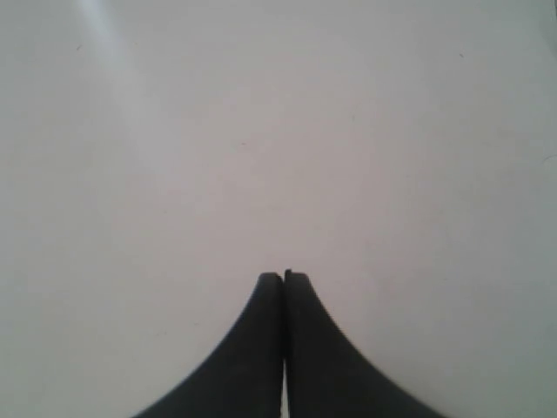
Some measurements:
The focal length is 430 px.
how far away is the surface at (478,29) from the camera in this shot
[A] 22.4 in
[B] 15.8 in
B

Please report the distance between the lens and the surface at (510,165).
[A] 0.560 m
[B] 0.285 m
B

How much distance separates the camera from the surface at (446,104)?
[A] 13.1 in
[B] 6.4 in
A

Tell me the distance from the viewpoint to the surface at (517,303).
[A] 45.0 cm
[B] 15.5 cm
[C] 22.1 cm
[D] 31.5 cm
C

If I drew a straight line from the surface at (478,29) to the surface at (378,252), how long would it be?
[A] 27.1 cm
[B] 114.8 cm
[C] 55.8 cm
A

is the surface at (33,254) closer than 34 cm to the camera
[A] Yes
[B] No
A

